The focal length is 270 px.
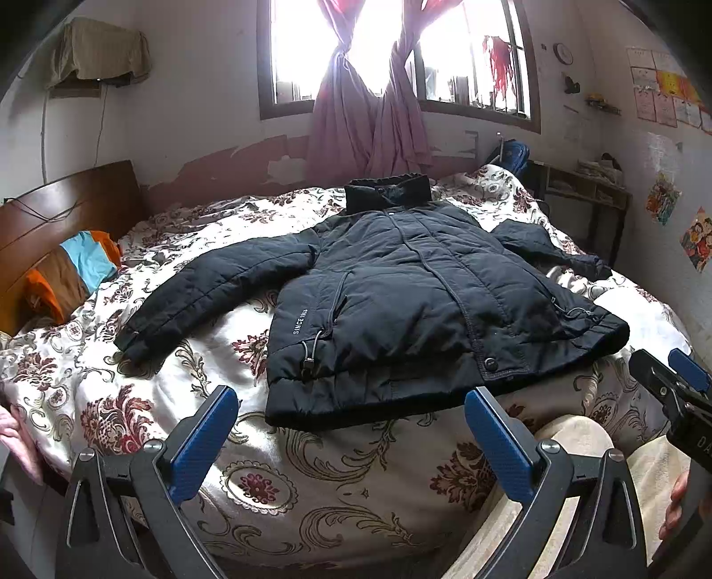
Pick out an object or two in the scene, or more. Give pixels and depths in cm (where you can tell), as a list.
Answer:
- orange-blue pillow (71, 276)
- large black padded jacket (414, 290): 31.4 cm
- floral quilt (312, 481): 21.1 cm
- wooden headboard (54, 214)

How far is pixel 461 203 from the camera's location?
1.096 metres

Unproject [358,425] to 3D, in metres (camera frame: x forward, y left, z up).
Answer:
(0.246, -0.006, -0.113)

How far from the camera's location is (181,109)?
1044 millimetres

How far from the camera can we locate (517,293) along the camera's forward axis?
0.300 m

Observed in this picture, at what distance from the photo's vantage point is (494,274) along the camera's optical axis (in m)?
0.343

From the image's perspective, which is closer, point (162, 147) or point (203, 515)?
point (203, 515)

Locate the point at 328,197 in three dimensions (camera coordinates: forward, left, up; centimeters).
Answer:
(106.2, 10.1, 45.2)

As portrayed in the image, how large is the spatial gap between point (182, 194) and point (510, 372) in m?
1.749

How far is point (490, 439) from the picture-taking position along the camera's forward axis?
0.085 metres

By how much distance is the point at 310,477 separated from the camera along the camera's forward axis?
0.213m

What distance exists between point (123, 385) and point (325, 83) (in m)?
1.523

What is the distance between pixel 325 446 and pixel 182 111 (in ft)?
5.886

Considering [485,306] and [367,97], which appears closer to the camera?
[485,306]

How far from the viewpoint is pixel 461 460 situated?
8.43 inches

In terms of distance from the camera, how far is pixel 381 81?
1136mm

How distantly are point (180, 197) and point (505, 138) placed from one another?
204.0 centimetres

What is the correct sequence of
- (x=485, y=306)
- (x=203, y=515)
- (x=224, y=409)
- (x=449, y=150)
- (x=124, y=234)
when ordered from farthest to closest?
(x=449, y=150) → (x=124, y=234) → (x=485, y=306) → (x=203, y=515) → (x=224, y=409)
